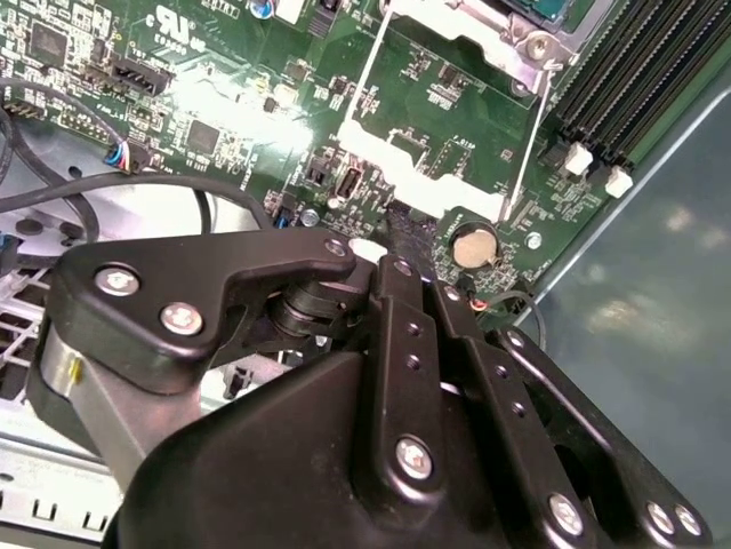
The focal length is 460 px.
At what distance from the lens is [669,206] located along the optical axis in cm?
16.7

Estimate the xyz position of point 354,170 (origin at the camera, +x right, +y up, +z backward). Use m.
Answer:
(-0.003, 0.038, -0.173)

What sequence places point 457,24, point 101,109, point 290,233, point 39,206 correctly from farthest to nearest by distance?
point 39,206
point 101,109
point 457,24
point 290,233

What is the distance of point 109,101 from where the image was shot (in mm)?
170

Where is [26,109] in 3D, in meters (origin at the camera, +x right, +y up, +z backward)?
(-0.127, 0.062, -0.170)

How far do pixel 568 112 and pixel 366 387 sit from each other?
0.143m

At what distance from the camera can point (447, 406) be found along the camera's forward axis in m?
0.089

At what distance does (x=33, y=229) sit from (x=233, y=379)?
5.81 inches

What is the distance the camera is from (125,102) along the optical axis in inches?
6.69

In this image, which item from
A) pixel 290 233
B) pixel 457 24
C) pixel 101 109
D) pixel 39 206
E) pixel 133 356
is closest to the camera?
pixel 133 356

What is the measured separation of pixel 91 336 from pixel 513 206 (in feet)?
0.555

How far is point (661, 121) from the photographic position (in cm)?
17.4

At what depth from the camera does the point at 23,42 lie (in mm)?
158

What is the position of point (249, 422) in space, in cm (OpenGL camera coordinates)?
(-1.6, -2.1, -6.4)

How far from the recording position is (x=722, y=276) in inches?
5.52

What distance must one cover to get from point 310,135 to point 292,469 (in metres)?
0.143

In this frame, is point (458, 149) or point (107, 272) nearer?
point (107, 272)

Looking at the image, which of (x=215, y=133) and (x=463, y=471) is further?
(x=215, y=133)

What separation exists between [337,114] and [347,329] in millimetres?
95

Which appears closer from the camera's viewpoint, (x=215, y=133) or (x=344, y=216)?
(x=215, y=133)

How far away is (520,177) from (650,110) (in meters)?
0.052

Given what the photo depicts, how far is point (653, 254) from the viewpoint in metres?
0.166

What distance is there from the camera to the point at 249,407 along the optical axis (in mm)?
67
